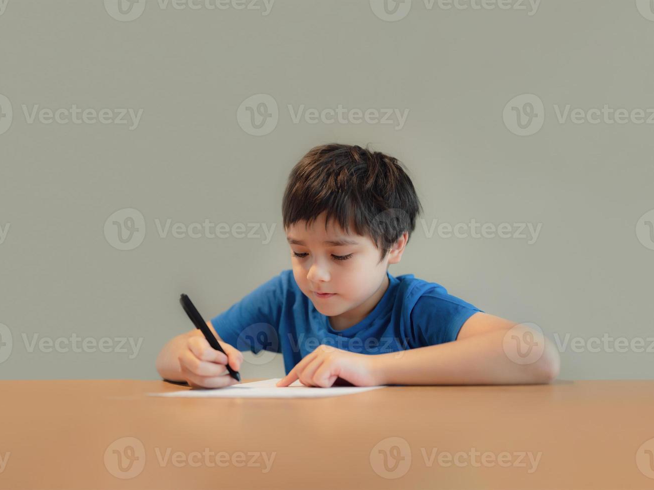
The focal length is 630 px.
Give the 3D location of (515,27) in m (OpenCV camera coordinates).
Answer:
(0.48, -0.56, 1.62)

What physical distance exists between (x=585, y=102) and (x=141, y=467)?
1.50m

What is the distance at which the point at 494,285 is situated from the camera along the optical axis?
64.7 inches

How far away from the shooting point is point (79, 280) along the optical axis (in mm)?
1661

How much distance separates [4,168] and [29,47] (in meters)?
0.33

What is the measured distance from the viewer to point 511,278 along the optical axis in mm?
1641

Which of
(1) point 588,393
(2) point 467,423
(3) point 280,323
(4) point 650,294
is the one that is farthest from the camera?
(4) point 650,294

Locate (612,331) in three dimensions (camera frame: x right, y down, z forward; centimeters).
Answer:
(72, 22, 160)

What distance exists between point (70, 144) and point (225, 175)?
0.42 meters

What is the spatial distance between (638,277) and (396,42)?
0.86m

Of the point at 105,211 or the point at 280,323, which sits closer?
the point at 280,323

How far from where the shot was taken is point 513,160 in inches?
64.2

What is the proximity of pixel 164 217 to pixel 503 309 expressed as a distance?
3.00 ft

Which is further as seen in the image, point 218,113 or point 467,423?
point 218,113

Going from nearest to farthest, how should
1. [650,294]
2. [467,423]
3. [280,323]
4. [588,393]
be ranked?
[467,423], [588,393], [280,323], [650,294]

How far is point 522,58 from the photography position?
162cm

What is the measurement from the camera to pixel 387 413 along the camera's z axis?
0.63m

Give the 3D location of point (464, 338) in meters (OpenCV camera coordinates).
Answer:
(0.22, 0.15, 1.00)

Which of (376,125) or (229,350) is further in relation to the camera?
(376,125)

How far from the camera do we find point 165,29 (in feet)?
5.46

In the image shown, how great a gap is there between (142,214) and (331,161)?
68 centimetres

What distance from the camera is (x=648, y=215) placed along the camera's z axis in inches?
61.8

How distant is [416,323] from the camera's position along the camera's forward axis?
1182 mm
